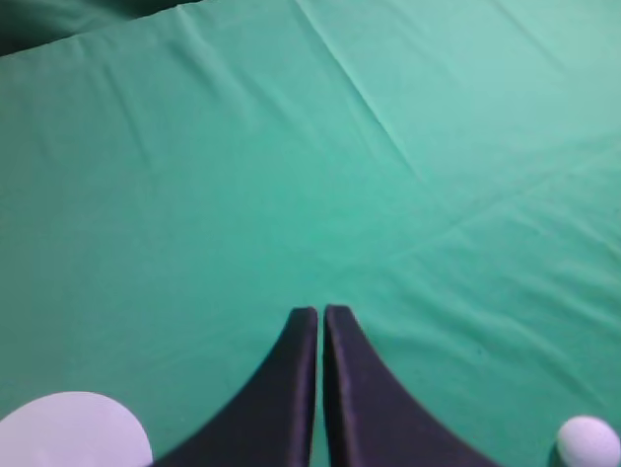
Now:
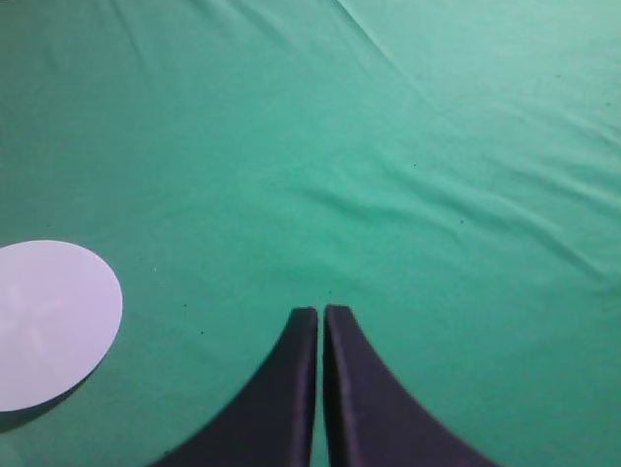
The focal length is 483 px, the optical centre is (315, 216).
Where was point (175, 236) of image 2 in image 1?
[203, 375]
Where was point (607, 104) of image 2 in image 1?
[615, 210]
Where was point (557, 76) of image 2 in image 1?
[568, 175]
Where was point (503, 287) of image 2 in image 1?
[518, 428]
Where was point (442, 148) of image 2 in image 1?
[458, 265]
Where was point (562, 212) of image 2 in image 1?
[572, 340]
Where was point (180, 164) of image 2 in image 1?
[202, 287]
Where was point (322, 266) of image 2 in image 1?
hidden
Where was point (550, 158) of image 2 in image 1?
[561, 276]
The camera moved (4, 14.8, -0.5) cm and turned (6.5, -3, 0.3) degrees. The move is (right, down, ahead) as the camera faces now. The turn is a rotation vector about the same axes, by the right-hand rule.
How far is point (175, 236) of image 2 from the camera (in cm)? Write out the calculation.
In image 1: (203, 375)
Lens distortion: small
With the camera's turn undone = (203, 375) rotated by (-6.5, 3, -0.3) degrees = (226, 437)
Shift in y = 437 - 236 = 201 px
Pixels from centre = 437 - 216 = 221 px
Depth = (focal length · move down - pixels from centre · move ahead) / shift = (483 · 14.8 - 221 · (-0.5)) / 201 = (7148.4 - (-110.5)) / 201 = 7258.9 / 201 = 36.1 cm
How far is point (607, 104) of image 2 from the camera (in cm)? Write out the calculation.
In image 1: (615, 210)
Lens distortion: small
With the camera's turn undone = (615, 210) rotated by (-6.5, 3, -0.3) degrees = (653, 264)
Shift in y = 264 - 104 = 160 px
Pixels from centre = 264 - 216 = 48 px
Depth = (focal length · move down - pixels from centre · move ahead) / shift = (483 · 14.8 - 48 · (-0.5)) / 160 = (7148.4 - (-24)) / 160 = 7172.4 / 160 = 44.8 cm
